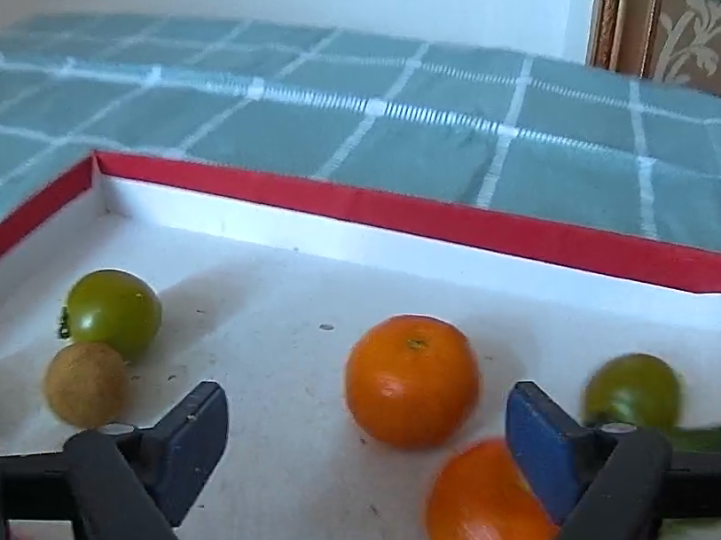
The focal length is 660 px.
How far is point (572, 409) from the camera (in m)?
0.22
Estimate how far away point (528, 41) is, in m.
0.81
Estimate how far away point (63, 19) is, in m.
0.65
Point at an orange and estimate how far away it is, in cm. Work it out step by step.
Position in the image: (411, 380)
Edge pixels: (343, 383), (480, 383)
Size in pixels = 480 - 343 = 137 px
Real size: about 4.2 cm
Depth = focal length * real size / size in pixels = 660 * 4.2 / 137 = 20.2 cm
